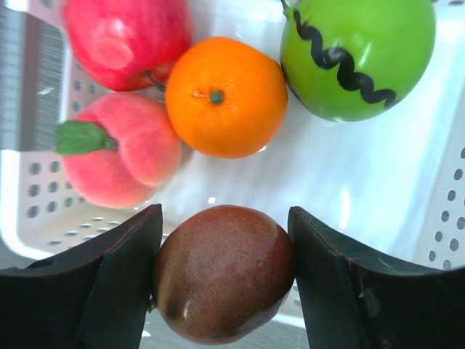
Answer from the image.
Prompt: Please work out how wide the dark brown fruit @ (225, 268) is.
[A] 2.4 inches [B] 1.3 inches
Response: [A]

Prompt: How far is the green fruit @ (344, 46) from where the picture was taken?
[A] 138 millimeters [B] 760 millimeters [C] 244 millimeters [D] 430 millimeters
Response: [A]

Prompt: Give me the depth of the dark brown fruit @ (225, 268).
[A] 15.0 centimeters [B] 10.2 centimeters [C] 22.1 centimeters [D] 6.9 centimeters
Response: [B]

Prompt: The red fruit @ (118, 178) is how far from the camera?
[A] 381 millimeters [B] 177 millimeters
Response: [B]

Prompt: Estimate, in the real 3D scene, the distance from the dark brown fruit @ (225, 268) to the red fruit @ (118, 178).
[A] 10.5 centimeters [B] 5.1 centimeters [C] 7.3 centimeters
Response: [A]

